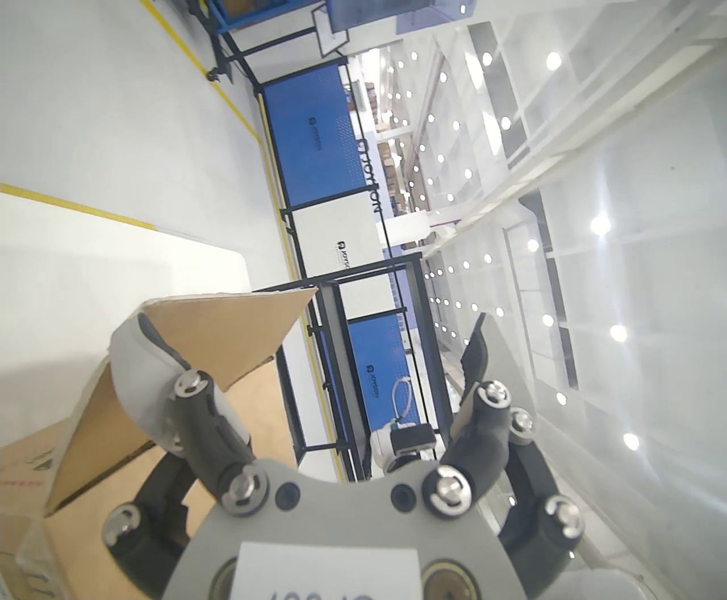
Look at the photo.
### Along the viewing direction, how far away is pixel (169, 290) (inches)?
17.1 in.

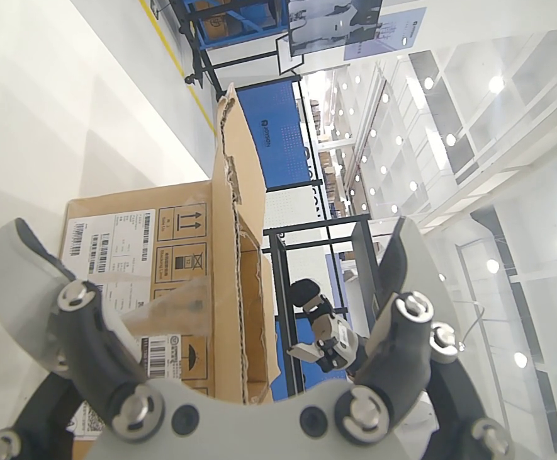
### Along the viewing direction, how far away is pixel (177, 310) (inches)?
9.6 in.

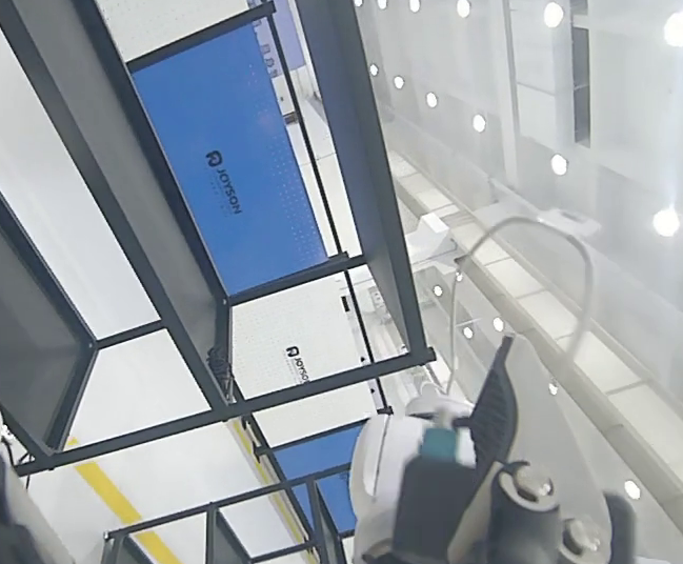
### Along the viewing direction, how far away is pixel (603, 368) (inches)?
223.6 in.

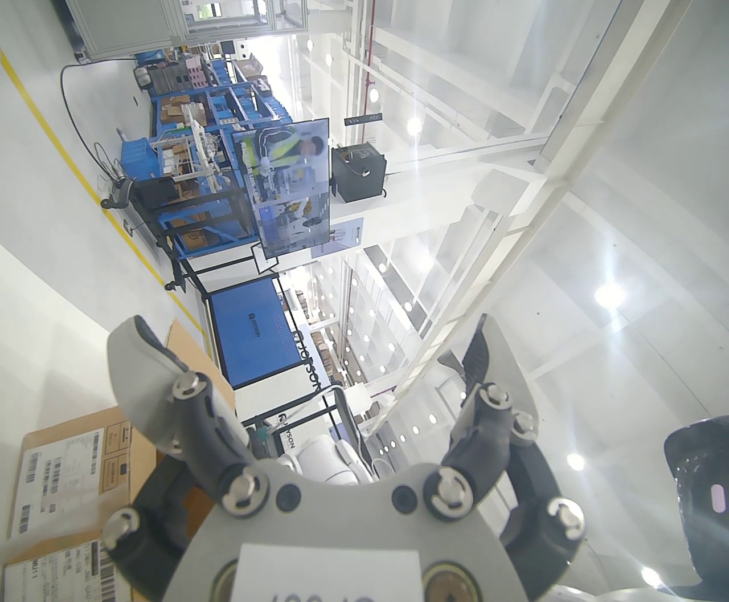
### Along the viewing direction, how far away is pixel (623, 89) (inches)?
131.0 in.

